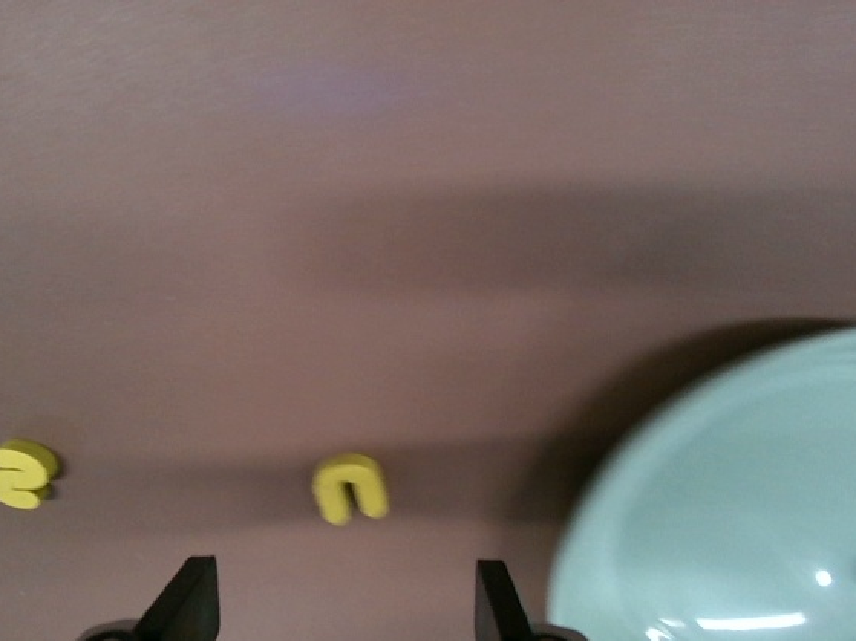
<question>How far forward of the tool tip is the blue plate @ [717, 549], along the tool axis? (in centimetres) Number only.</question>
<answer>6.2</answer>
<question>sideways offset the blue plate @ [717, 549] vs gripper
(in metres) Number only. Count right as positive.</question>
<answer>0.139</answer>
